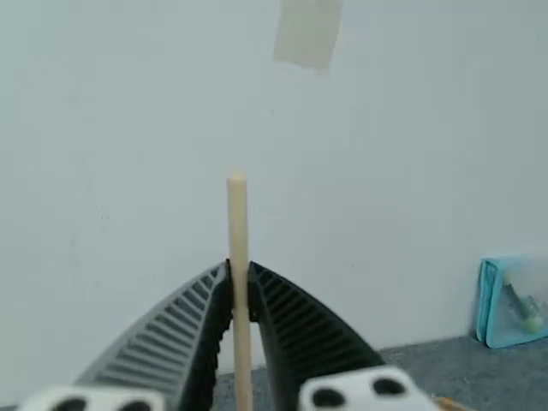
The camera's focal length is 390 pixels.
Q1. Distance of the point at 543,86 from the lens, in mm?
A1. That's 390 mm.

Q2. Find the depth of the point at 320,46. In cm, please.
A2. Around 33.0 cm.

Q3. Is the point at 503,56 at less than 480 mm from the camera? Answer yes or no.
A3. yes

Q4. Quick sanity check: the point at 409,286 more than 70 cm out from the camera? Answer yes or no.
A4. no

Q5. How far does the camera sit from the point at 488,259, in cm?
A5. It's roughly 45.4 cm from the lens.

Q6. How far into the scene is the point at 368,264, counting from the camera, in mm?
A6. Approximately 419 mm.

